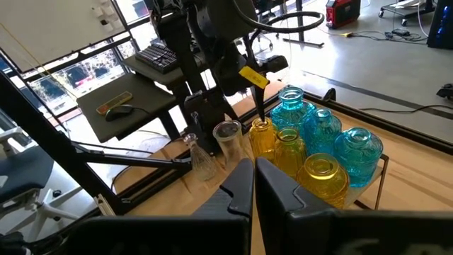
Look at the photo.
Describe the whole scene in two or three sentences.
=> A dark gripper points toward a group of blue, yellow and clear glass bottles on a light wooden surface. Black frame bars surround the work area, and a robot-like black mechanism with a yellow tag hangs above the bottles. In the background are a keyboard on a dark stand, an office chair, large windows and cables on a grey floor.
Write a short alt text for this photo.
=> Gripper facing colored glass bottles in a workspace
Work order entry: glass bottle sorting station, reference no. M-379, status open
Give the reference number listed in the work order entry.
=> The reference number is M-379.
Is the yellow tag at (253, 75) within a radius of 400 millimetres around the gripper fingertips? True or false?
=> True.
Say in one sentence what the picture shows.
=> The picture shows a black gripper in front of blue, yellow and clear glass bottles on a wooden surface, with a room full of equipment behind.
